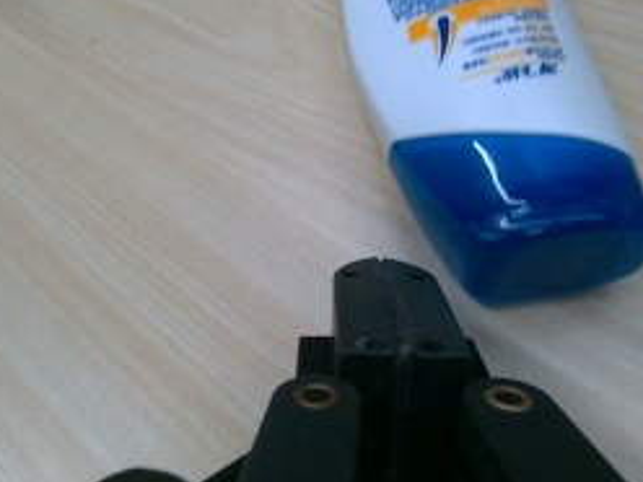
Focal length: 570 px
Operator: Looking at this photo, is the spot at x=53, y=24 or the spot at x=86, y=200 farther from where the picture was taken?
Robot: spot at x=53, y=24
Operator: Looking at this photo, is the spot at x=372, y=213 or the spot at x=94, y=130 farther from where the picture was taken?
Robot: spot at x=94, y=130
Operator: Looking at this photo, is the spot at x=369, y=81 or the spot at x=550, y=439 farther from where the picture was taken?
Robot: spot at x=369, y=81
